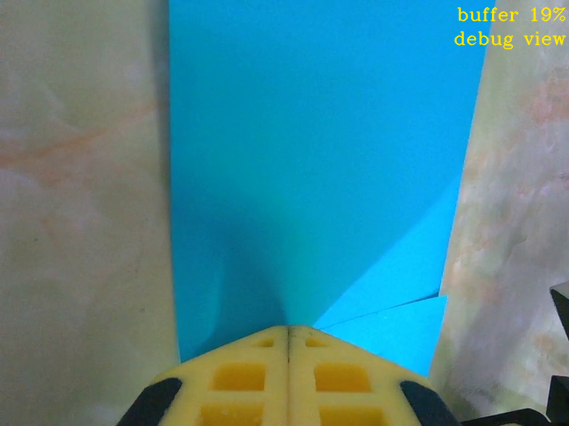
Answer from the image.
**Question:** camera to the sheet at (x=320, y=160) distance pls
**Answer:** approx. 90 millimetres

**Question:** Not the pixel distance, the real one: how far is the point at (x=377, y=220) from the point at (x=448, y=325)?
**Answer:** approx. 79 millimetres

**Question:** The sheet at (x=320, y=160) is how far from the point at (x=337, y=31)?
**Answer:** approx. 32 millimetres

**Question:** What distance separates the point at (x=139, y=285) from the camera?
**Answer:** approx. 69 millimetres

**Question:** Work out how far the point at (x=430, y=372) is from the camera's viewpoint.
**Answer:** approx. 150 millimetres

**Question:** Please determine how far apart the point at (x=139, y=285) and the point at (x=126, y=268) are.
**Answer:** approx. 5 millimetres

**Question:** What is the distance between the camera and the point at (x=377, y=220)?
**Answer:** approx. 109 millimetres

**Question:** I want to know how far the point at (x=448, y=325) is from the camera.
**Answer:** approx. 154 millimetres

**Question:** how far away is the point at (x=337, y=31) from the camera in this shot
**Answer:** approx. 85 millimetres

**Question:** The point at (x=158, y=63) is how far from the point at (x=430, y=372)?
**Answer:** approx. 156 millimetres

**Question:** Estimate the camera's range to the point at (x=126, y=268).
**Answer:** approx. 67 millimetres

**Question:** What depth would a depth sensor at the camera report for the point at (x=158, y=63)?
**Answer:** approx. 65 millimetres

